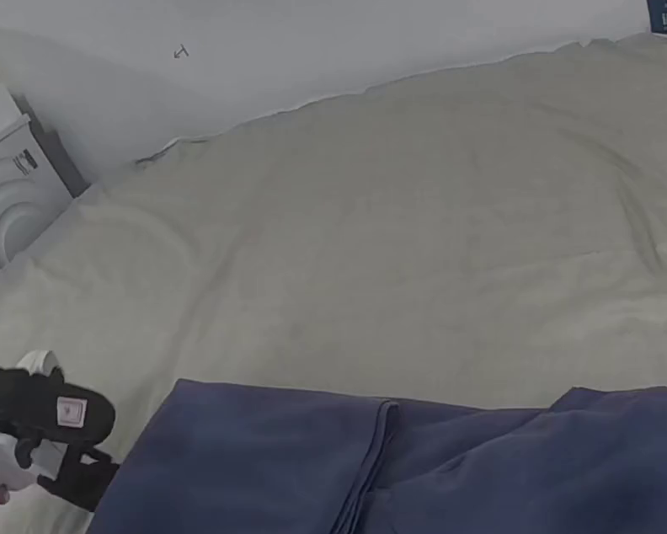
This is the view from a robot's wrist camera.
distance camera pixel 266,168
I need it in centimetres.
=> about 81.6 centimetres
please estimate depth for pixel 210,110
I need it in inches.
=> about 53.3 inches
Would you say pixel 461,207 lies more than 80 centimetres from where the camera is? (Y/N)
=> N
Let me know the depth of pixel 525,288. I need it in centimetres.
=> about 36.3 centimetres
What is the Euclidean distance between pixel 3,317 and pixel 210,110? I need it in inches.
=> about 32.8 inches
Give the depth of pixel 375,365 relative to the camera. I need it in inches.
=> about 14.0 inches
